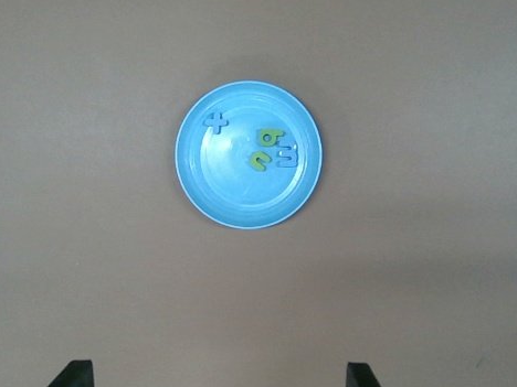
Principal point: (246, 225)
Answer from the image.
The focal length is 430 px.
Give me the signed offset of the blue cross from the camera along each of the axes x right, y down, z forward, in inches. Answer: (-1.7, -5.6, 23.3)
